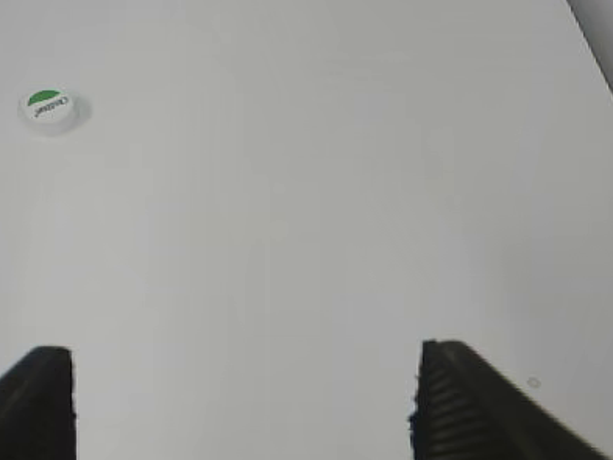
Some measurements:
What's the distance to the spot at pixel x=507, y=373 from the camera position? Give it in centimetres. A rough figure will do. About 39cm.
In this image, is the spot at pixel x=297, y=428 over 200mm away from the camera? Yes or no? yes
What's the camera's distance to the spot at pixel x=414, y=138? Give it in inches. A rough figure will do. The depth is 19in.
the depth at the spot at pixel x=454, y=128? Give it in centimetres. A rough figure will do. I'd say 49cm.
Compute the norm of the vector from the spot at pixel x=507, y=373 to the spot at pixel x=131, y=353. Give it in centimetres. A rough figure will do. The distance is about 19cm.
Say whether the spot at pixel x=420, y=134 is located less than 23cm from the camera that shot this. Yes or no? no
